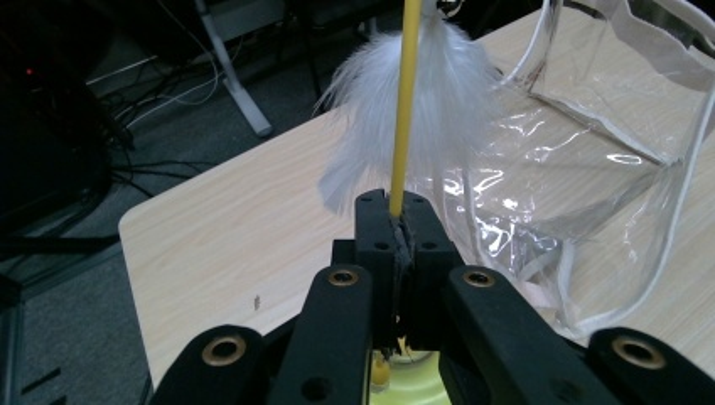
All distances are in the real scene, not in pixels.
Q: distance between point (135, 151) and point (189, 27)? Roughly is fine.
~63 cm
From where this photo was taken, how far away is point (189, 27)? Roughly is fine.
~171 cm
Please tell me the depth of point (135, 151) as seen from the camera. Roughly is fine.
~160 cm
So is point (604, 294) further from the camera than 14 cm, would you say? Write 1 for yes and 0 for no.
1
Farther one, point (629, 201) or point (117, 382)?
Point (117, 382)
